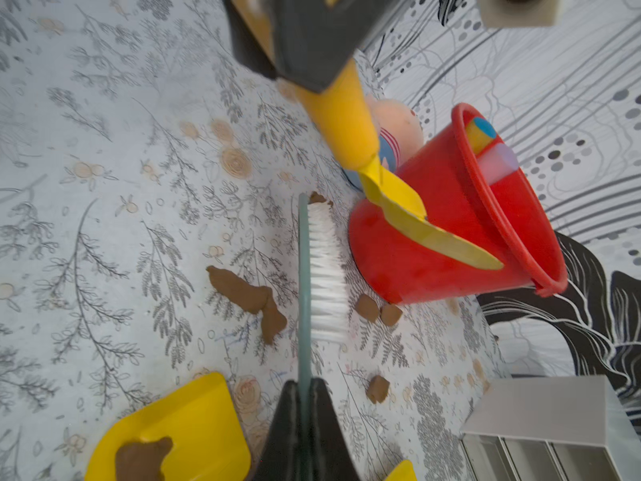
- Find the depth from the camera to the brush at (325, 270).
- Looks like 4.6 inches.
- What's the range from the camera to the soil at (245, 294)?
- It's 9.6 inches away.
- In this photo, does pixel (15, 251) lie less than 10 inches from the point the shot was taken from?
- yes
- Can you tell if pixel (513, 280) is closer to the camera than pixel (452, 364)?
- yes
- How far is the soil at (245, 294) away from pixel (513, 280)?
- About 10.2 inches.
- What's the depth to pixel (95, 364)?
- I'd say 6.6 inches.
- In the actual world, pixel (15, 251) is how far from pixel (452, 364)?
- Somewhere around 20.3 inches.
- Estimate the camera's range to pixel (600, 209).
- Estimated at 19.3 inches.
